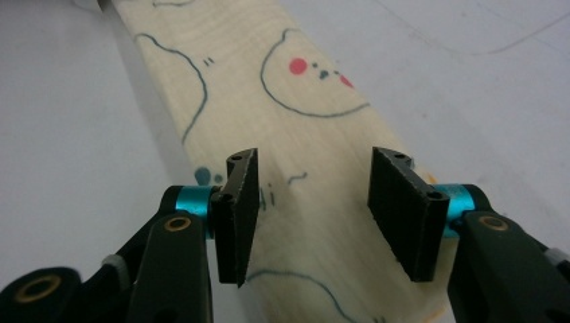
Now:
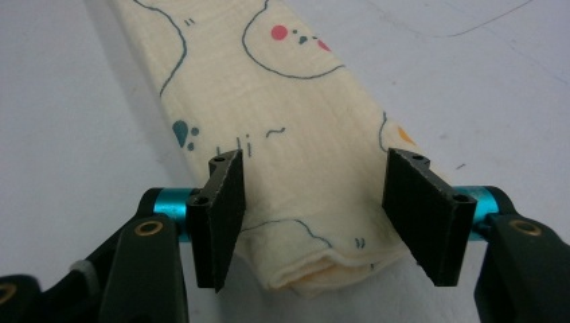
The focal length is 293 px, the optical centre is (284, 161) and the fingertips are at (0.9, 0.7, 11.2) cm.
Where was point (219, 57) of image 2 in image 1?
[239, 98]
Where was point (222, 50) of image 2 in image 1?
[241, 90]
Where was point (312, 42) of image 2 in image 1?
[334, 77]
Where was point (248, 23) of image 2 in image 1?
[265, 57]
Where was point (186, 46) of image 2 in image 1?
[206, 89]
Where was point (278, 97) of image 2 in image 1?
[298, 138]
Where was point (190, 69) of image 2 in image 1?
[211, 114]
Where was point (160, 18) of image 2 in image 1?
[180, 60]
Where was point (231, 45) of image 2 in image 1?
[250, 82]
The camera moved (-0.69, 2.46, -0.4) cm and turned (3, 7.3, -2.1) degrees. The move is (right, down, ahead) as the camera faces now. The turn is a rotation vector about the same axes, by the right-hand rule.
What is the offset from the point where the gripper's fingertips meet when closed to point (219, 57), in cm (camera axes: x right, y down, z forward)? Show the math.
Same point in image 1: (239, 98)
Lens distortion: small
With the camera's turn undone = (239, 98) rotated by (-3, -7.3, 2.1) degrees = (203, 110)
Shift in y = 110 − 57 = 53 px
Pixels from centre = 110 − 161 = -51 px
Depth = (focal length × move down − pixels from centre × move ahead) / shift = (293 × 2.46 − (-51) × (-0.4)) / 53 = (720.78 − 20.4) / 53 = 700.38 / 53 = 13.2 cm
Right of the camera = (x − centre x) × depth / focal length = (219 − 284) × 13.2 / 293 = -2.9 cm
Down from the camera = (y − centre y) × depth / focal length = (57 − 161) × 13.2 / 293 = -4.7 cm
From the fingertips = (right, down, depth) − fingertips = (-2.9, -4.7, 13.2) − (0.9, 0.7, 11.2) = (-3.8, -5.4, 2.0) cm
Is that point where the fingertips would close? no
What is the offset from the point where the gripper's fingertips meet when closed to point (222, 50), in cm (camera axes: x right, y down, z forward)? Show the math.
Same point in image 1: (241, 90)
Lens distortion: small
With the camera's turn undone = (241, 90) rotated by (-3, -7.3, 2.1) degrees = (205, 102)
Shift in y = 102 − 50 = 52 px
Pixels from centre = 102 − 161 = -59 px
Depth = (focal length × move down − pixels from centre × move ahead) / shift = (293 × 2.46 − (-59) × (-0.4)) / 52 = (720.78 − 23.6) / 52 = 697.18 / 52 = 13.4 cm
Right of the camera = (x − centre x) × depth / focal length = (222 − 284) × 13.4 / 293 = -2.8 cm
Down from the camera = (y − centre y) × depth / focal length = (50 − 161) × 13.4 / 293 = -5.1 cm
From the fingertips = (right, down, depth) − fingertips = (-2.8, -5.1, 13.4) − (0.9, 0.7, 11.2) = (-3.7, -5.8, 2.2) cm
Is that point where the fingertips would close? no
